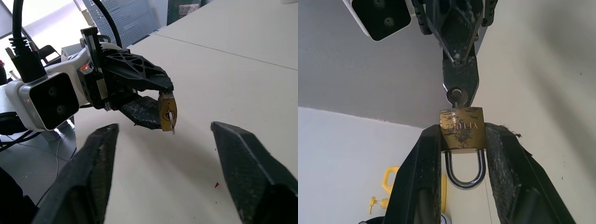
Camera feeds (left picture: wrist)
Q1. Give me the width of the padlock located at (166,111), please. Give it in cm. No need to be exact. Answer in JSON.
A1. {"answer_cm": 1}

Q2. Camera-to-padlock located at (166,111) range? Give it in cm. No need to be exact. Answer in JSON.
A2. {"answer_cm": 12}

